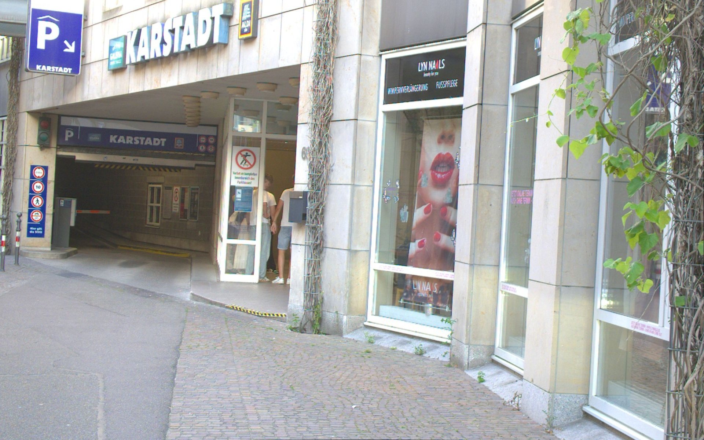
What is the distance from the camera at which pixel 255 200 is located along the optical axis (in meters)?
21.2

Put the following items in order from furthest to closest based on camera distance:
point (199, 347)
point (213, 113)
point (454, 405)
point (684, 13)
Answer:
1. point (213, 113)
2. point (199, 347)
3. point (454, 405)
4. point (684, 13)

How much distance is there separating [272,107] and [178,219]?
13.5 metres

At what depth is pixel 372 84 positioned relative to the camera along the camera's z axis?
14.4 meters

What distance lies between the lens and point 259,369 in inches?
455

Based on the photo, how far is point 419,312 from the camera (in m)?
14.0

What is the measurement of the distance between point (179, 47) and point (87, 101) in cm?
572

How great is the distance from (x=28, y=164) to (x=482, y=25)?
61.2 ft

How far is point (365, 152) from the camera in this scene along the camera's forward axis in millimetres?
14444

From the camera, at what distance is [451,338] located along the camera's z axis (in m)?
13.1

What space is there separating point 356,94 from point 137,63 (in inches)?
310

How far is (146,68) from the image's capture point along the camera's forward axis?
21445 millimetres

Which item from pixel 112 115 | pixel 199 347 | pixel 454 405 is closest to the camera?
pixel 454 405

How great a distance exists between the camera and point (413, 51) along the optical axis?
46.3 feet

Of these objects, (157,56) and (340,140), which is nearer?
(340,140)

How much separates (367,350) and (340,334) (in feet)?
4.52

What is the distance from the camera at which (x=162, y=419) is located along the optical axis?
28.9 feet

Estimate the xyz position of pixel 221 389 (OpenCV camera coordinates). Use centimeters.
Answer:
(-104, 140, 1018)

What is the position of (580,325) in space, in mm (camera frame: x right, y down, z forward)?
(1604, 762, 8745)

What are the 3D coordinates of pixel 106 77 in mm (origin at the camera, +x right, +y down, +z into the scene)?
(-4551, -2568, 23503)

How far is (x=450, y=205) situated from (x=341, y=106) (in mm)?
2109

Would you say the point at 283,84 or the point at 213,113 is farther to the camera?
the point at 213,113

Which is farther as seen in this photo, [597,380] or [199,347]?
[199,347]
